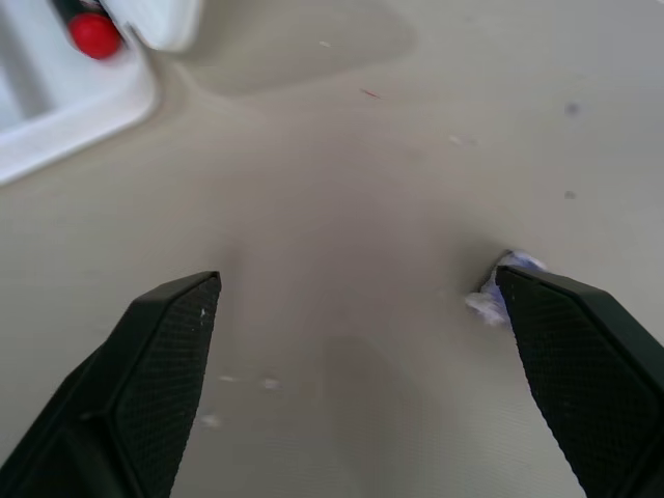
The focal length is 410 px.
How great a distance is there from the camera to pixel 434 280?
0.129 m

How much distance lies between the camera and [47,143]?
0.494 ft

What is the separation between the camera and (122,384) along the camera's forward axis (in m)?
0.058

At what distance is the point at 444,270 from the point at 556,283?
5.1cm

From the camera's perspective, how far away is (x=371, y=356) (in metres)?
0.113

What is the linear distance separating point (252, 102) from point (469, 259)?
10.5 centimetres

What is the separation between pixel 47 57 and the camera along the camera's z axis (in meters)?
0.169

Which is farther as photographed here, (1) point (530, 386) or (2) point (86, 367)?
(1) point (530, 386)

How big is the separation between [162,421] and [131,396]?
0.011m

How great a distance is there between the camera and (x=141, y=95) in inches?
6.37

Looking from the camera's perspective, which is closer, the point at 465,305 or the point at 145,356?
the point at 145,356

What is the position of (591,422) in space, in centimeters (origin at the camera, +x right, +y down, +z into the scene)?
(4.4, 2.9, 6.7)

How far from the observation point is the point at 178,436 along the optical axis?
73mm

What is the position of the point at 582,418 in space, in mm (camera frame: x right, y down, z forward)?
(44, 29, 69)

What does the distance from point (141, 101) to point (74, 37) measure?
33 mm

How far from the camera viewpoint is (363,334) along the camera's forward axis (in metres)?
0.118

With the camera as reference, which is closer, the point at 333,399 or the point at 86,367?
the point at 86,367
